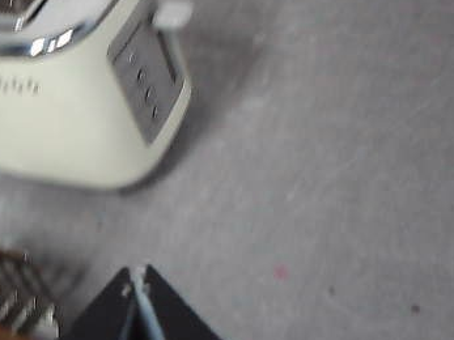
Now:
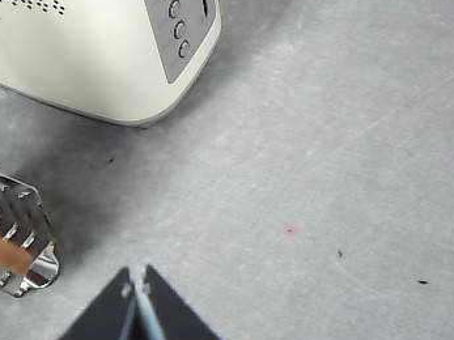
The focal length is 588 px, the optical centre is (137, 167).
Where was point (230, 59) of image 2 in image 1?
[204, 119]
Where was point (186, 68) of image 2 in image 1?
[162, 131]
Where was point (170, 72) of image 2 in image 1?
[147, 136]
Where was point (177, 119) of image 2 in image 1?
[159, 180]
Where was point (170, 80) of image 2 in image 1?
[148, 143]
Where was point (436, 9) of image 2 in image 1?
[389, 53]
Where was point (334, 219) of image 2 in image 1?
[321, 258]
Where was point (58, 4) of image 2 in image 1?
[32, 84]
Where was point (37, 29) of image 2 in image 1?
[15, 110]
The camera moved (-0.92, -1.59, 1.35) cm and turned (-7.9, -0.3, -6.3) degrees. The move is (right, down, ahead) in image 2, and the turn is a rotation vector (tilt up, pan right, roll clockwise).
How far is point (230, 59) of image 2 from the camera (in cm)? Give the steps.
Match in image 1: (204, 119)
Lens distortion: small
Without the rotation = (204, 119) rotated by (7.9, 0.3, 6.3) degrees = (218, 44)
Parallax in y = 44 - 59 = -15 px
Pixels from centre = 44 - 167 = -123 px
Depth = (focal length * move down - pixels from centre * move ahead) / parallax = (588 * (-1.59) - (-123) * 1.35) / (-15) = (-934.92 - (-166.05)) / (-15) = -768.87 / (-15) = 51.3 cm
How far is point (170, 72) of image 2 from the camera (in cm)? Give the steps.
Match in image 1: (147, 136)
Lens distortion: small
Without the rotation = (147, 136) rotated by (7.9, 0.3, 6.3) degrees = (158, 55)
Parallax in y = 55 - 72 = -17 px
Pixels from centre = 55 - 167 = -112 px
Depth = (focal length * move down - pixels from centre * move ahead) / parallax = (588 * (-1.59) - (-112) * 1.35) / (-17) = (-934.92 - (-151.2)) / (-17) = -783.72 / (-17) = 46.1 cm
